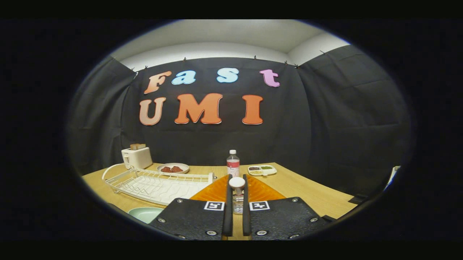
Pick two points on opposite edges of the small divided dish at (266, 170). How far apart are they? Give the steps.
Physical size ≈ 16.5 cm
Opposite edges: (247, 170), (276, 170)
Size in the image = 276 − 247 = 29 px
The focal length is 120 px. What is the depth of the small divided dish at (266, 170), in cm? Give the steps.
Depth = focal length × physical size ÷ size in the image = 120 × 16.5 ÷ 29 = 68.3 cm
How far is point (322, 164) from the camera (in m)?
0.741
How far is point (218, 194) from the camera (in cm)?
9.3
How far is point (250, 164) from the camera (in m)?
0.818
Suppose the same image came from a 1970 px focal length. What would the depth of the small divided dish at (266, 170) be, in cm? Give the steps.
Depth = focal length × physical size ÷ size in the image = 1970 × 16.5 ÷ 29 = 1120.9 cm
